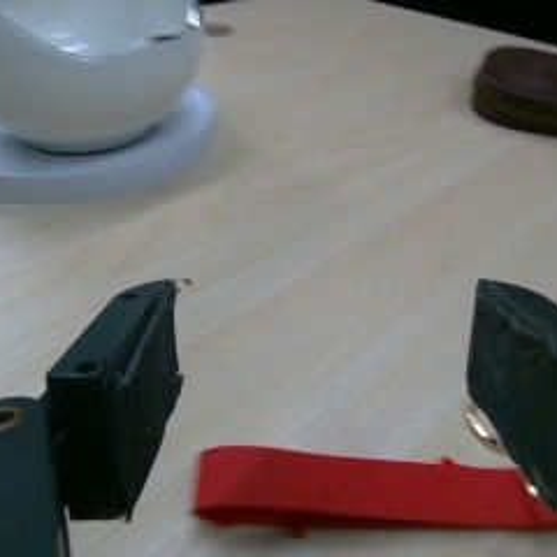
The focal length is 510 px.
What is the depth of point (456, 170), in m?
0.295
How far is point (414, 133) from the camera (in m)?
0.332
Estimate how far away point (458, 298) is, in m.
0.209
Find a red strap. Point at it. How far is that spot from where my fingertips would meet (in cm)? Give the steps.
Where the fingertips would meet: pixel (326, 312), depth ≈ 11.4 cm
Red strap: pixel (263, 486), depth ≈ 12.9 cm
Forward = object depth - fingertip depth = 12.9 - 11.4 = 1.5 cm
Right of the fingertips ≈ -1.5 cm
Down from the fingertips ≈ 4.6 cm
Distance = √(forward² + right² + down²) = √(1.5² + (-1.5)² + 4.6²) = 5.1 cm
